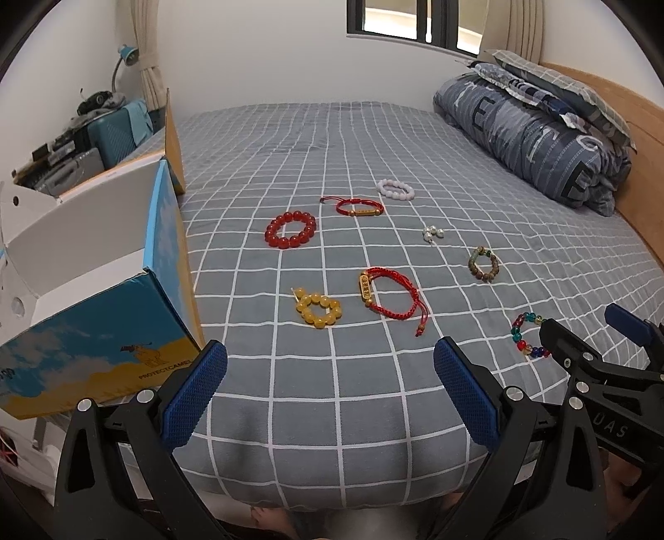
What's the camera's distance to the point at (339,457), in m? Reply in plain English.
From the viewpoint of this photo, the point at (339,457) is 0.143 m away.
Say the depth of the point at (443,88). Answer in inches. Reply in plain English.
Seen from the camera, the point at (443,88) lies at a depth of 36.2 in.
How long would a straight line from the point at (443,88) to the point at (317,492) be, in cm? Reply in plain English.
Going straight from the point at (443,88) to the point at (317,492) covers 143.6 cm.
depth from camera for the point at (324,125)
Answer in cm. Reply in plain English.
Along the camera's viewing axis, the point at (324,125) is 87.3 cm out.
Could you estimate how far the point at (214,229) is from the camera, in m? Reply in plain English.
The distance from the camera to the point at (214,229) is 0.337 m.
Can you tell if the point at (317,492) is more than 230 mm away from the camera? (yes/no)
no
